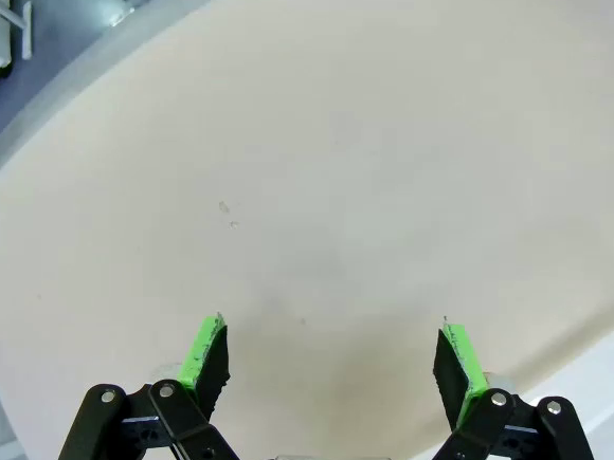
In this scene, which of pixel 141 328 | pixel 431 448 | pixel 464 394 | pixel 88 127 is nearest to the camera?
pixel 464 394

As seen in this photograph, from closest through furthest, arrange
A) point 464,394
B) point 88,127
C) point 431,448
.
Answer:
point 464,394 → point 431,448 → point 88,127

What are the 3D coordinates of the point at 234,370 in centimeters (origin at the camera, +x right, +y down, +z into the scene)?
(-4.9, 9.5, 24.4)

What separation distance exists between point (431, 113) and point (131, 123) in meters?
0.229

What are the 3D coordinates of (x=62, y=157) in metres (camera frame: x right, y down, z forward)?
(-0.217, -0.065, 0.290)

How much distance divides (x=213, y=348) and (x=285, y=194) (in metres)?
0.148

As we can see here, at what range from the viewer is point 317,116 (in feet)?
0.842

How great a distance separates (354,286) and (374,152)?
88 mm

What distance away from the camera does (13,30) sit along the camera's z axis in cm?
127.0

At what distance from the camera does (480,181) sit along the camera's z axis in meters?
0.234

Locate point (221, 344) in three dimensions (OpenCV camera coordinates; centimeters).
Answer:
(-3.0, 4.0, 12.9)

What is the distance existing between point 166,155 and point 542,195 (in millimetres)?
270

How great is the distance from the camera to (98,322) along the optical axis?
0.869ft

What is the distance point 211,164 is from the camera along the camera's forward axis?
26.5 cm

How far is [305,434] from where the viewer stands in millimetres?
231

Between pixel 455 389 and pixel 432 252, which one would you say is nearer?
pixel 455 389

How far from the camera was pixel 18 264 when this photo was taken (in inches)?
11.25

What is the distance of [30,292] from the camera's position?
0.280 m

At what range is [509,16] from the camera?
0.800 feet

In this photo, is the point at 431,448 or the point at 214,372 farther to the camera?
the point at 431,448

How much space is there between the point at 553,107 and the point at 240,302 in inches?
10.39

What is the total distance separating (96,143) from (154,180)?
2.88 inches

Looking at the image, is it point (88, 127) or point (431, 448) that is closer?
point (431, 448)
